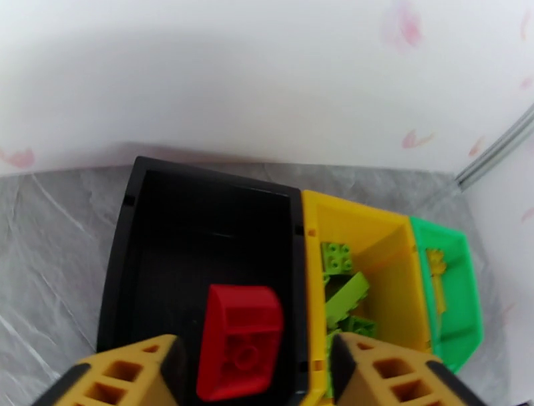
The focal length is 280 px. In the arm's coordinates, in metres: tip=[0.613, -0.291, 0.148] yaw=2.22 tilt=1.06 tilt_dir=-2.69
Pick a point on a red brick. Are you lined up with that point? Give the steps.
Red brick: at (239, 340)
Going straight down, the gripper lands at: (234, 350)
Error right in the picture ≈ 0.002 m
Error up in the picture ≈ 0.005 m
Picture right, in the arm's axes = (cos(yaw), sin(yaw)) = (cos(2.22), sin(2.22)) = (-0.605, 0.797)
Picture up, in the arm's axes = (-sin(yaw), cos(yaw)) = (-0.797, -0.605)
Move = error right × picture right + error up × picture up = 0.002 × (-0.605, 0.797) + 0.005 × (-0.797, -0.605) = (-0.005, -0.001) m
Target = tip + move = (0.613, -0.291) + (-0.005, -0.001) = (0.608, -0.292) m
Distance to move = √((-0.005)² + (-0.001)²) = 0.005 m
Lined up (within 0.02 m)? 0.005 < 0.02, so yes
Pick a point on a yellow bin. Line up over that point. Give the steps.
Yellow bin: at (374, 227)
Going straight down, the gripper lands at: (234, 350)
Error right in the picture ≈ 0.135 m
Error up in the picture ≈ 0.105 m
Picture right, in the arm's axes = (cos(yaw), sin(yaw)) = (cos(2.22), sin(2.22)) = (-0.605, 0.797)
Picture up, in the arm's axes = (-sin(yaw), cos(yaw)) = (-0.797, -0.605)
Move = error right × picture right + error up × picture up = 0.135 × (-0.605, 0.797) + 0.105 × (-0.797, -0.605) = (-0.165, 0.044) m
Target = tip + move = (0.613, -0.291) + (-0.165, 0.044) = (0.448, -0.247) m
Distance to move = √((-0.165)² + 0.044²) = 0.171 m
Already lined up (within 0.02 m)? 0.171 ≥ 0.02, so no
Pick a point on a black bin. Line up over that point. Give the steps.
Black bin: at (134, 200)
Going straight down, the gripper lands at: (234, 350)
Error right in the picture ≈ -0.062 m
Error up in the picture ≈ 0.081 m
Picture right, in the arm's axes = (cos(yaw), sin(yaw)) = (cos(2.22), sin(2.22)) = (-0.605, 0.797)
Picture up, in the arm's axes = (-sin(yaw), cos(yaw)) = (-0.797, -0.605)
Move = error right × picture right + error up × picture up = -0.062 × (-0.605, 0.797) + 0.081 × (-0.797, -0.605) = (-0.027, -0.098) m
Target = tip + move = (0.613, -0.291) + (-0.027, -0.098) = (0.586, -0.389) m
Distance to move = √((-0.027)² + (-0.098)²) = 0.102 m
Already lined up (within 0.02 m)? 0.102 ≥ 0.02, so no
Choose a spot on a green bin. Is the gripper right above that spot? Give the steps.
Green bin: at (460, 280)
Going straight down, the gripper lands at: (234, 350)
Error right in the picture ≈ 0.283 m
Error up in the picture ≈ 0.058 m
Picture right, in the arm's axes = (cos(yaw), sin(yaw)) = (cos(2.22), sin(2.22)) = (-0.605, 0.797)
Picture up, in the arm's axes = (-sin(yaw), cos(yaw)) = (-0.797, -0.605)
Move = error right × picture right + error up × picture up = 0.283 × (-0.605, 0.797) + 0.058 × (-0.797, -0.605) = (-0.217, 0.190) m
Target = tip + move = (0.613, -0.291) + (-0.217, 0.190) = (0.396, -0.101) m
Distance to move = √((-0.217)² + 0.190²) = 0.288 m
Lined up (within 0.02 m)? 0.288 ≥ 0.02, so no
